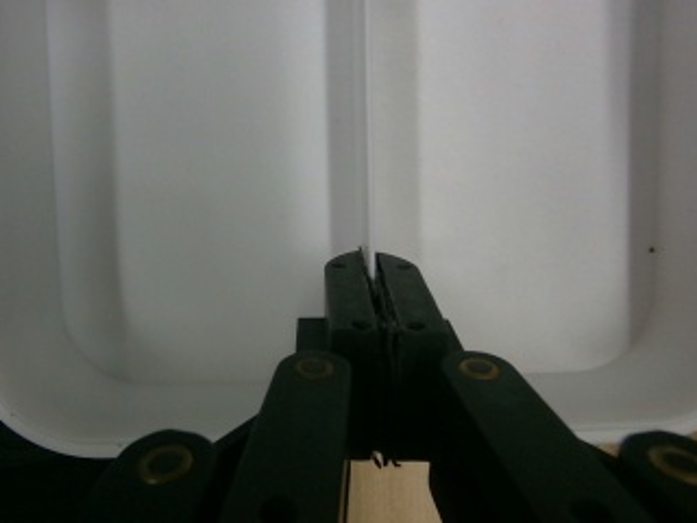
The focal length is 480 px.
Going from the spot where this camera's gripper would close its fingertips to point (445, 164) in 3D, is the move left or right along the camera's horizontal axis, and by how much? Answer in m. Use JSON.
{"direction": "right", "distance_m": 0.024}

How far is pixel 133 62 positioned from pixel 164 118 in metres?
0.02

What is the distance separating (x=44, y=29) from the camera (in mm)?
125

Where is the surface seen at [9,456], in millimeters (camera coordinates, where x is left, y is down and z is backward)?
(111, 64, -149)

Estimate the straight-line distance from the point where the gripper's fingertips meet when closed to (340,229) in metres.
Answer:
0.03

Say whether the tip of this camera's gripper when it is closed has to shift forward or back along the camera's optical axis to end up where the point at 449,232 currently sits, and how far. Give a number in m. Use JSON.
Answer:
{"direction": "forward", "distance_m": 0.024}

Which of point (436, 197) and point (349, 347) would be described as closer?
point (349, 347)

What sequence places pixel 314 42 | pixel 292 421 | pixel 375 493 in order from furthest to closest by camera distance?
pixel 375 493
pixel 314 42
pixel 292 421

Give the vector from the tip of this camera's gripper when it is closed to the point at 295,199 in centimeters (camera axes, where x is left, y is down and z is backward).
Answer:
(1.8, -2.4, -1.9)

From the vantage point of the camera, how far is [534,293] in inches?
5.46

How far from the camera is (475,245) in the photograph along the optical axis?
0.14 m

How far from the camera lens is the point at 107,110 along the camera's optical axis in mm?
129

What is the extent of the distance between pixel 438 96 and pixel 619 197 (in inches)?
2.33

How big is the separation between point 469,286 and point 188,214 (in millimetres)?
82

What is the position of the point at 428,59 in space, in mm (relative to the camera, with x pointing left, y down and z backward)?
(-22, -55, -131)

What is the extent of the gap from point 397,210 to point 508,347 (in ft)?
0.17

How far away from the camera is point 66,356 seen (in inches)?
5.17

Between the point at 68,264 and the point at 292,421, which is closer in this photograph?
the point at 292,421

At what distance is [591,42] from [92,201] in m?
0.15

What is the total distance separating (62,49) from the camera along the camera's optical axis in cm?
12.7

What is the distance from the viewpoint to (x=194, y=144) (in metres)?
0.13

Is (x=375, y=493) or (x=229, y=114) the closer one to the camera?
(x=229, y=114)

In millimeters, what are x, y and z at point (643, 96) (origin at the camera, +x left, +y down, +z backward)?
(-83, -46, -136)

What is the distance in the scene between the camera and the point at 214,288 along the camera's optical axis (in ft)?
0.43

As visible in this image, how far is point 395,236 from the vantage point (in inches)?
5.33

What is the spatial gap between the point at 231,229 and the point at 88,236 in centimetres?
4.3

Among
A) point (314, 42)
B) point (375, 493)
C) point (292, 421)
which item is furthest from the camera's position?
point (375, 493)
